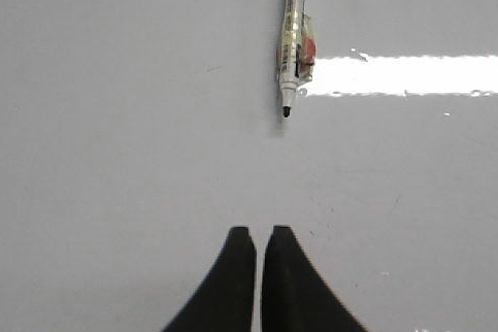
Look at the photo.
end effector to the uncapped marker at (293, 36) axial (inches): 11.4
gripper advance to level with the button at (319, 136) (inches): button not visible
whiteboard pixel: (85, 98)
